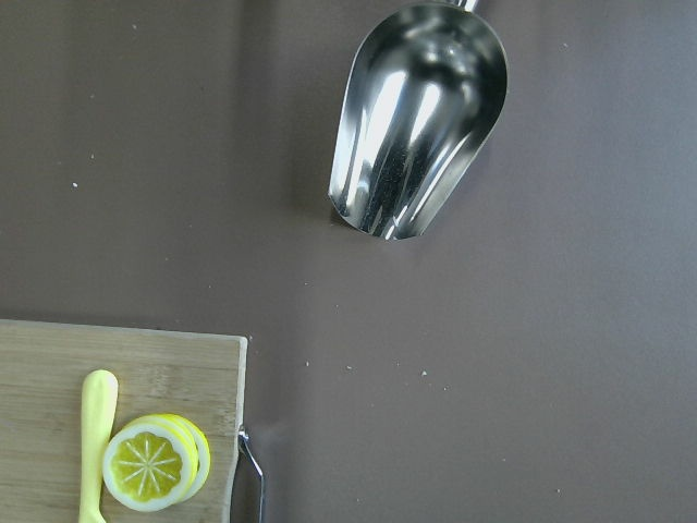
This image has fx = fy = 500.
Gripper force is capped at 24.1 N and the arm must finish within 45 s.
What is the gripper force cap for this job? The gripper force is capped at 24.1 N.
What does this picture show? A shiny metal scoop lies on a dark surface, with part of a wooden board at the lower left holding a yellow-handled utensil and what look like lemon slices.
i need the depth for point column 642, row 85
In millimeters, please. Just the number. 346
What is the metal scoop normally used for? Scooping dry goods or ice
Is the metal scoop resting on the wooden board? No, it is resting on the dark surface away from the board.
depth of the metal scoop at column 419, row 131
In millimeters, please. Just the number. 327
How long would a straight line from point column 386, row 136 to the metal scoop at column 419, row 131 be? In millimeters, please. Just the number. 22
